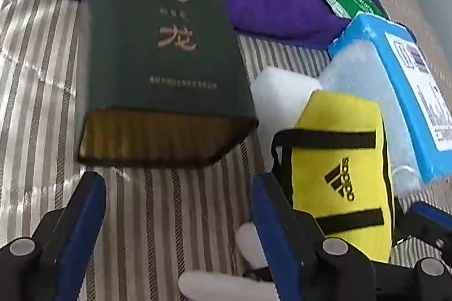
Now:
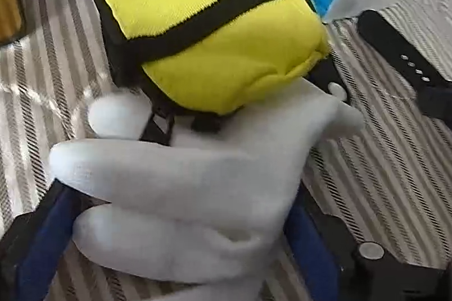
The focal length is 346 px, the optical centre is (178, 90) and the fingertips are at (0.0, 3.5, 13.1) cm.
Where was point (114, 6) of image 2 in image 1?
[295, 189]
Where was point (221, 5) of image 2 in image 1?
[349, 217]
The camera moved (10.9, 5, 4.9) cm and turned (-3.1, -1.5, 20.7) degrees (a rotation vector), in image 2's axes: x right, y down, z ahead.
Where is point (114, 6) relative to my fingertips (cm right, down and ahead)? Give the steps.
In image 1: (295, 189)
Lens distortion: too large to triangulate
Depth by eye ≈ 12.0 cm
Right of the camera = (x - centre x) * depth / focal length = (114 - 178) * 12.0 / 346 = -2.2 cm
Down from the camera = (y - centre y) * depth / focal length = (6 - 90) * 12.0 / 346 = -2.9 cm
Offset = (right, down, depth) - fingertips = (-2.2, -2.9, 12.0) - (0.0, 3.5, 13.1) = (-2.2, -6.4, -1.1) cm
Between the fingers? no
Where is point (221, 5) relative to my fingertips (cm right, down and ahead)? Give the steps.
In image 1: (349, 217)
Lens distortion: too large to triangulate
Depth by eye ≈ 11.5 cm
Right of the camera = (x - centre x) * depth / focal length = (221 - 178) * 11.5 / 346 = 1.4 cm
Down from the camera = (y - centre y) * depth / focal length = (5 - 90) * 11.5 / 346 = -2.8 cm
Offset = (right, down, depth) - fingertips = (1.4, -2.8, 11.5) - (0.0, 3.5, 13.1) = (1.4, -6.3, -1.6) cm
Between the fingers? no
